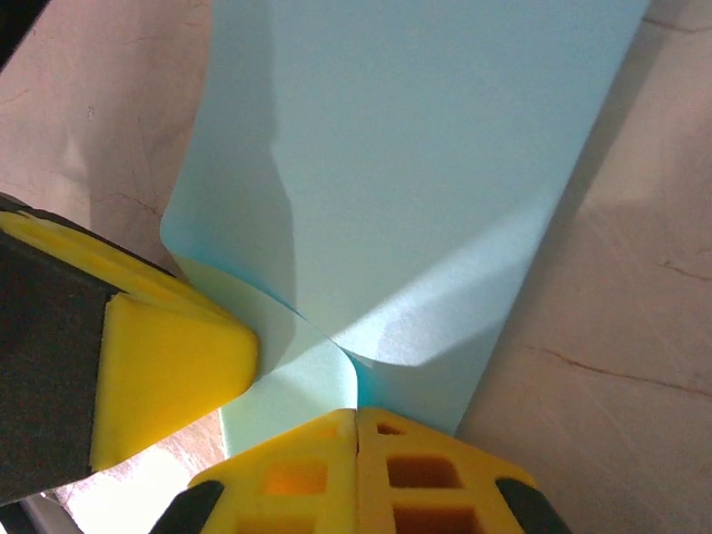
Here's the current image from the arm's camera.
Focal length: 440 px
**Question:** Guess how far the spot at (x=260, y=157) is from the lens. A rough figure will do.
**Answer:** 109 mm

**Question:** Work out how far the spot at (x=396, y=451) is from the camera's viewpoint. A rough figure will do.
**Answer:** 72 mm

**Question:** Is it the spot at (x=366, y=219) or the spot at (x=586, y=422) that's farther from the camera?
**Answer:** the spot at (x=366, y=219)

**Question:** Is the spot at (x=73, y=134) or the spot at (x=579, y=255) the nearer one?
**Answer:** the spot at (x=579, y=255)

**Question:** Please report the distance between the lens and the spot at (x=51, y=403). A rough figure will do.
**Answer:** 79 mm

